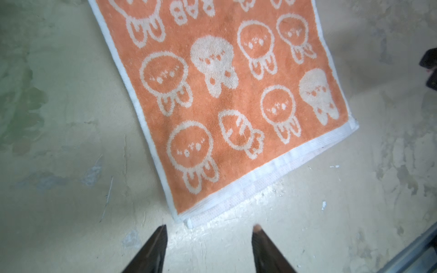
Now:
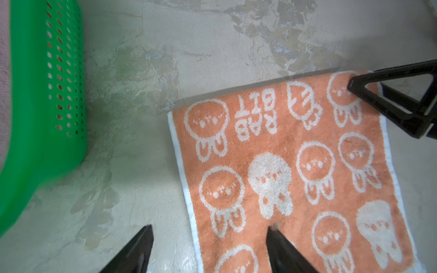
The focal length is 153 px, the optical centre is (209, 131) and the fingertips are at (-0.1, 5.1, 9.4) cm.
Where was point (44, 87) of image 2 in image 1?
out of view
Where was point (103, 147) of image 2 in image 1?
[14, 43]
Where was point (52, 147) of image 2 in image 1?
out of view
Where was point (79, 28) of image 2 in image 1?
out of view
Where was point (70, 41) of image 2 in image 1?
out of view
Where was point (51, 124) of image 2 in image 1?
out of view
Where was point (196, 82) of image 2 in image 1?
out of view
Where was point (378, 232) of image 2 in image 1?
[318, 96]
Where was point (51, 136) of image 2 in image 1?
out of view
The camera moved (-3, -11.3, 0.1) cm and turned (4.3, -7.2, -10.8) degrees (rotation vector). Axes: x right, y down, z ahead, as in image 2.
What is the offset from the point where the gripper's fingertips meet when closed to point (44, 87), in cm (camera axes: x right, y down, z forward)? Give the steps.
In image 1: out of view, so can't triangulate
Depth by eye: about 8.3 cm
Right of the camera = (x - centre x) * depth / focal length = (44 - 209) * 8.3 / 153 = -9.0 cm
Down from the camera = (y - centre y) * depth / focal length = (87 - 131) * 8.3 / 153 = -2.4 cm
Offset = (right, down, depth) - fingertips = (-9.0, -2.4, 8.3) - (-0.1, 5.1, 9.4) = (-8.9, -7.5, -1.1) cm
Between the fingers? no
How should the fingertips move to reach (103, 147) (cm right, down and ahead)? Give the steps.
In image 1: (14, 43)
Lens distortion: small
Without the rotation = (14, 43) rotated by (-4.3, 7.2, 10.8) degrees = (79, 40)
Shift in y = 40 - 147 = -107 px
Pixels from centre = 40 - 131 = -91 px
Depth = (focal length * move down - pixels from centre * move ahead) / shift = (153 * (-11.3) - (-91) * 0.1) / (-107) = (-1728.9 - (-9.1)) / (-107) = -1719.8 / (-107) = 16.1 cm
Right of the camera: about -11.2 cm
Down from the camera: about 1.5 cm
Offset = (right, down, depth) - fingertips = (-11.2, 1.5, 16.1) - (-0.1, 5.1, 9.4) = (-11.1, -3.6, 6.7) cm
Between the fingers? no
